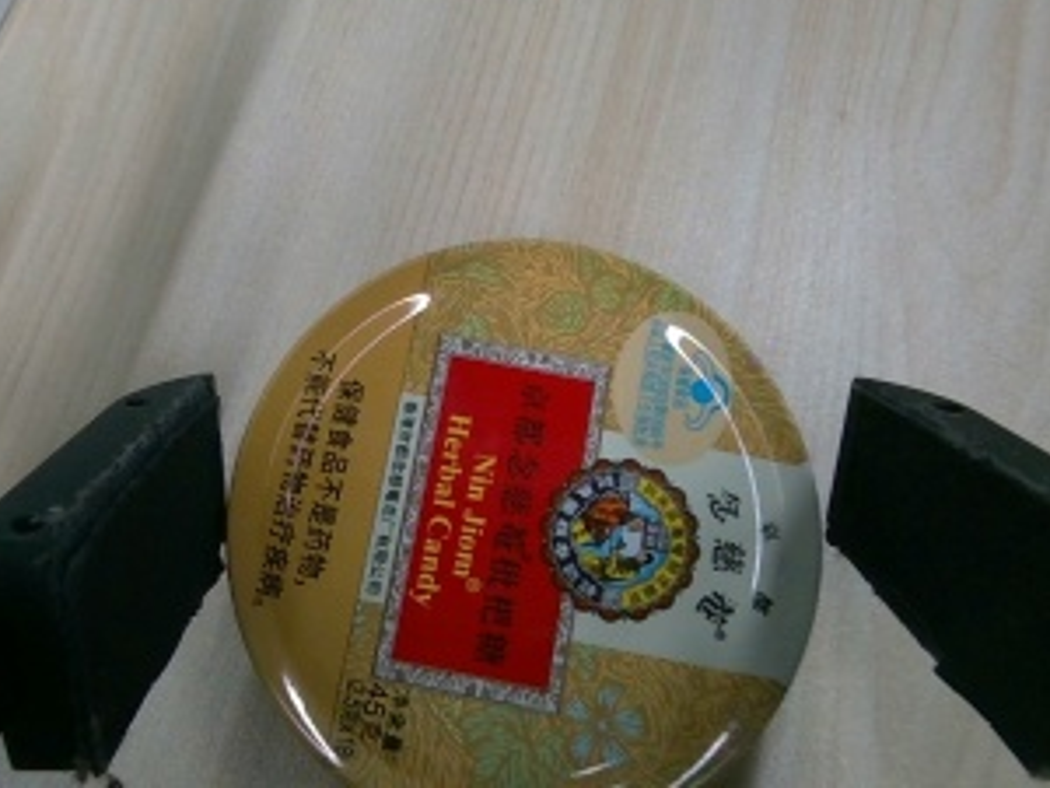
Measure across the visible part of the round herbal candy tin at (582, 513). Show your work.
True span ≈ 6.9 cm
Edge pixels: (232, 513), (817, 513)
Apparent span = 817 - 232 = 585 px
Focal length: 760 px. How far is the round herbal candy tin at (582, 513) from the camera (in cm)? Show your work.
Depth = focal length · true span / apparent span = 760 · 6.9 / 585 = 9.0 cm
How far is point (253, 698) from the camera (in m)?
0.11
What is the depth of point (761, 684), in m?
0.09
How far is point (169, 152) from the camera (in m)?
0.13
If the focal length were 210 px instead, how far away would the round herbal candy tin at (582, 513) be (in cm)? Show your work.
Depth = focal length · true span / apparent span = 210 · 6.9 / 585 = 2.5 cm
